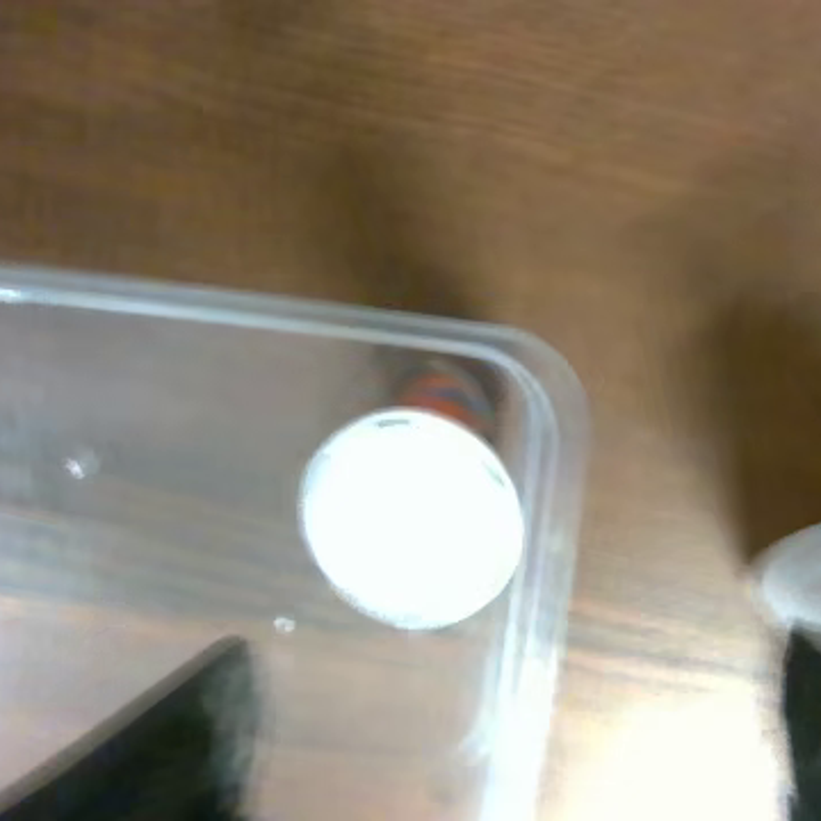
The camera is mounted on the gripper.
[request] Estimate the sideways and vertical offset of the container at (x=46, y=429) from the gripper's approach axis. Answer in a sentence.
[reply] Go 0.158 metres left and 0.044 metres down.
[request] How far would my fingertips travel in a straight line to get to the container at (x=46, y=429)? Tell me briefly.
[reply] 0.231 metres from the fingertips.
